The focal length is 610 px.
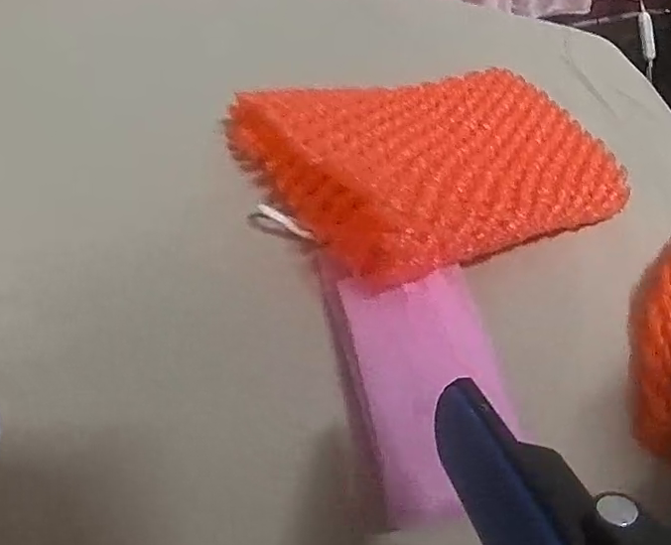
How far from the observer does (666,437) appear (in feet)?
0.57

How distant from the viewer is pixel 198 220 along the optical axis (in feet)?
0.65

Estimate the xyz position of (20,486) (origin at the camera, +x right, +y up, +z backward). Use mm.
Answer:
(-73, -54, -126)

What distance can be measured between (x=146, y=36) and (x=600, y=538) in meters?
0.28

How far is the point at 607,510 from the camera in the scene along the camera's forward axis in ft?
0.26

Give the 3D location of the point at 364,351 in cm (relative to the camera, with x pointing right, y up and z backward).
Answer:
(0.8, -2.2, -16.9)

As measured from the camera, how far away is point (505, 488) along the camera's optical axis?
9.1 centimetres

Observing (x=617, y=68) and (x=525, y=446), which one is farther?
(x=617, y=68)

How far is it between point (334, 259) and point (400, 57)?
0.16m

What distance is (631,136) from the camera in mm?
308

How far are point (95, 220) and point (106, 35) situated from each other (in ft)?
0.42

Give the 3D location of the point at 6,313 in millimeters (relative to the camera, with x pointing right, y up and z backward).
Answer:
(-93, -13, -156)

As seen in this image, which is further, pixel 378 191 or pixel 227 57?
pixel 227 57

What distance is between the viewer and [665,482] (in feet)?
0.55

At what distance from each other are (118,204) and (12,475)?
10.0cm

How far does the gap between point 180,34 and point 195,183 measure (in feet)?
0.37

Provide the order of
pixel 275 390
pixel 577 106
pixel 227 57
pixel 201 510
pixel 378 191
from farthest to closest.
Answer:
pixel 577 106, pixel 227 57, pixel 378 191, pixel 275 390, pixel 201 510

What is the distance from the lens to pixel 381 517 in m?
0.14

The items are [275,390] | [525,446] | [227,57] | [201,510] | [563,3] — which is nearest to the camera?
[525,446]

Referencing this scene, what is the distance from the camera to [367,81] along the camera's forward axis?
276 millimetres

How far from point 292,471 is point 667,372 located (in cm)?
13.3

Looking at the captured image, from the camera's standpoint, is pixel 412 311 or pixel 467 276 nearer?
pixel 412 311

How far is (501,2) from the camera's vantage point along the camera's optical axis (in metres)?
0.87
